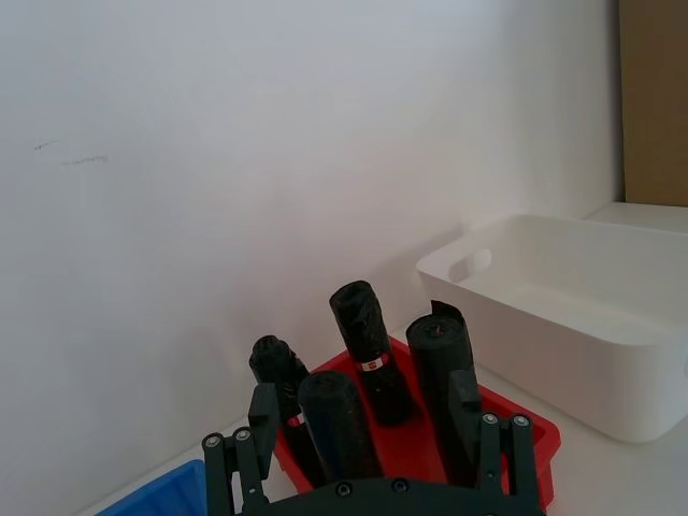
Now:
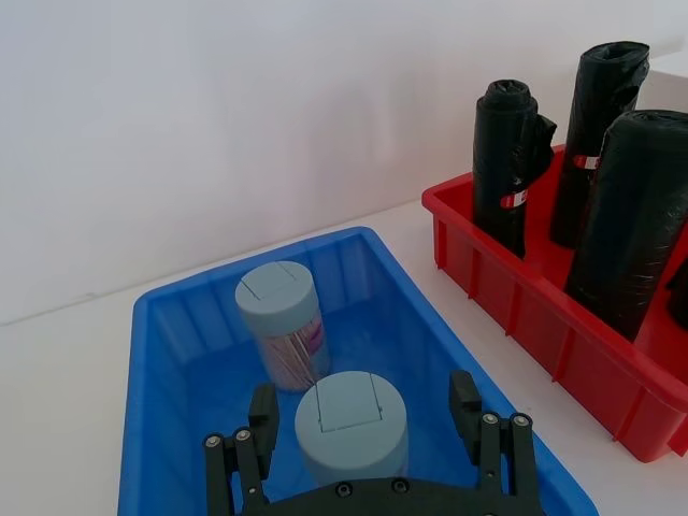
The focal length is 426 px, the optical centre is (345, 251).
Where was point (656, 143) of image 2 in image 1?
[313, 404]
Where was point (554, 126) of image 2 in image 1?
[303, 366]
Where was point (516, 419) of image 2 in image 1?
on the gripper
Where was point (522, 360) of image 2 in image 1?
out of view
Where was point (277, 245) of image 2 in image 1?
[158, 473]
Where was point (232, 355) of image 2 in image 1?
out of view
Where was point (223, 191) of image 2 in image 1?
[97, 440]
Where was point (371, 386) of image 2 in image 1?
out of view
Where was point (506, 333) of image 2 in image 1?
out of view
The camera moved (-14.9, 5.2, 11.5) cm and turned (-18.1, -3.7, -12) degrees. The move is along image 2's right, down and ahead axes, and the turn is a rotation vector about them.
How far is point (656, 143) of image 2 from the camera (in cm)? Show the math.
In image 1: (313, 404)
Lens distortion: small
With the camera's turn undone = (313, 404) rotated by (18.1, 3.7, 12) degrees = (326, 257)
Disparity in x = 326 − 656 = -330 px
Pixels from centre = 326 − 345 = -19 px
Depth = (focal length × move right − pixels from centre × move ahead) ÷ disparity = (426 × (-14.9) − (-19) × 11.5) ÷ (-330) = (-6347.4 − (-218.5)) ÷ (-330) = -6128.9 ÷ (-330) = 18.6 cm
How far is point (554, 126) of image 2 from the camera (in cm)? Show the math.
In image 1: (303, 366)
Lens distortion: small
With the camera's turn undone = (303, 366) rotated by (18.1, 3.7, 12) degrees = (323, 221)
Disparity in x = 323 − 554 = -231 px
Pixels from centre = 323 − 345 = -22 px
Depth = (focal length × move right − pixels from centre × move ahead) ÷ disparity = (426 × (-14.9) − (-22) × 11.5) ÷ (-231) = (-6347.4 − (-253)) ÷ (-231) = -6094.4 ÷ (-231) = 26.4 cm
